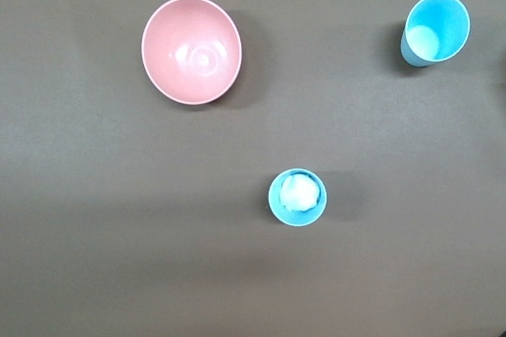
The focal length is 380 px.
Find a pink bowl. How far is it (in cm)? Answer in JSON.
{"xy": [190, 39], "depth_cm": 52.8}
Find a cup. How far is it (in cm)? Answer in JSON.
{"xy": [436, 28], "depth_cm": 50.6}
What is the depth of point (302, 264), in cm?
60.0
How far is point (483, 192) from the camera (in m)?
0.562
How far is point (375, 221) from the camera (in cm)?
58.0
